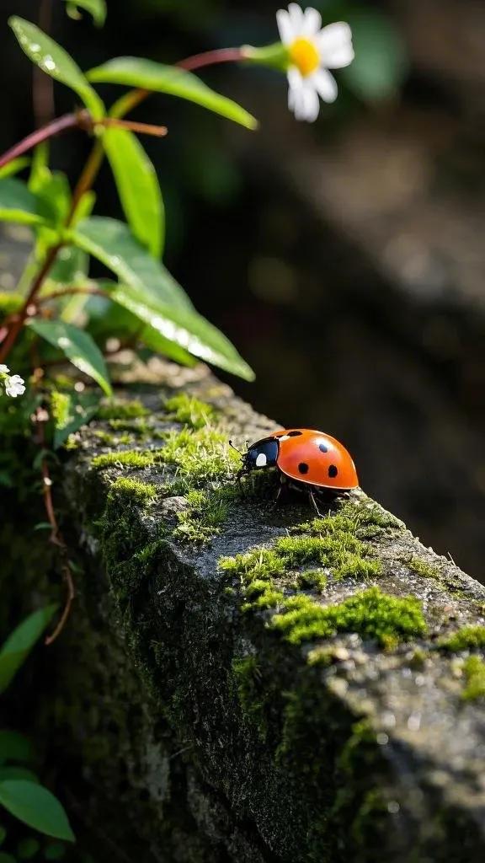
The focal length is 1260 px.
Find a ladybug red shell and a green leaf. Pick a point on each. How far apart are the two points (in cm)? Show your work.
Ladybug red shell: at (306, 458), depth: about 7.8 cm
Green leaf: at (169, 84), depth: about 9.4 cm
Gap in the image plane: about 2.9 cm
Depth gap = 9.4 - 7.8 = 1.6 cm
Distance = sqrt(gap in the image plane^2 + depth gap^2) = sqrt(2.9^2 + 1.6^2) = 3.3 cm
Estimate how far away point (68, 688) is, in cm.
9.4
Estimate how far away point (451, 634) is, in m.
0.069
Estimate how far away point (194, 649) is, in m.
0.074
